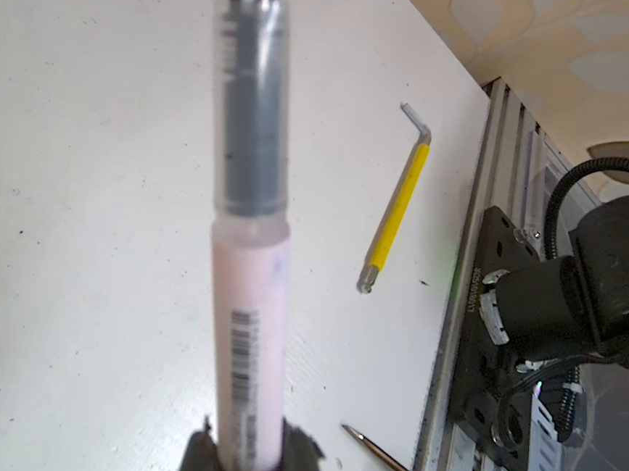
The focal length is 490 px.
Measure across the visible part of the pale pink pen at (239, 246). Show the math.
Real size ≈ 1.1 cm
Endpoints: (212, 246), (289, 246)
Size in pixels = 289 - 212 = 77 px
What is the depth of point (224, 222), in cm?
6.8
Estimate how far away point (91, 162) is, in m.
0.238
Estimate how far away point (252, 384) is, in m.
0.074
